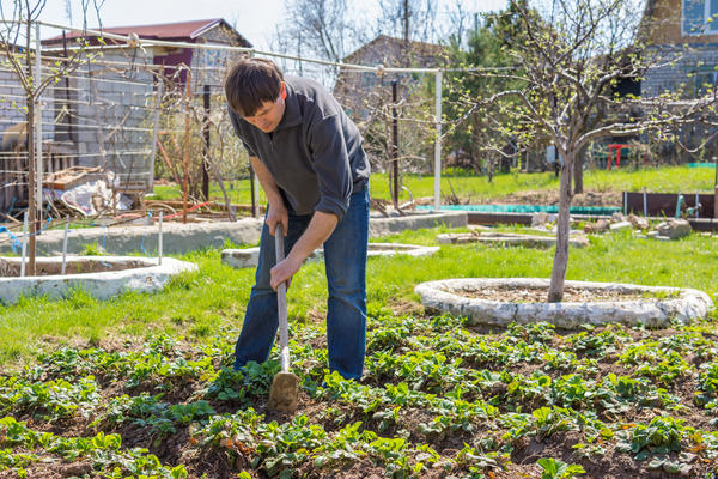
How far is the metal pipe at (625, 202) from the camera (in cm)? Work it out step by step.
Edges: (625, 191), (624, 214)
True size ~ 36.4 cm
Apparent size = sqrt((625 - 624)**2 + (214 - 191)**2) = 23 px
Focal length ~ 760 px
Distance = focal length * true size / apparent size = 760 * 36.4 / 23 = 1202.8 cm
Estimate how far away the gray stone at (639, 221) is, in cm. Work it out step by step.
Edges: (627, 219), (649, 225)
True size ~ 31.3 cm
Apparent size = sqrt((649 - 627)**2 + (225 - 219)**2) = 23 px
Distance = focal length * true size / apparent size = 760 * 31.3 / 23 = 1034.3 cm
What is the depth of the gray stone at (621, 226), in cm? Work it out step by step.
Edges: (609, 228), (632, 225)
True size ~ 31.1 cm
Apparent size = sqrt((632 - 609)**2 + (228 - 225)**2) = 23 px
Distance = focal length * true size / apparent size = 760 * 31.1 / 23 = 1027.7 cm
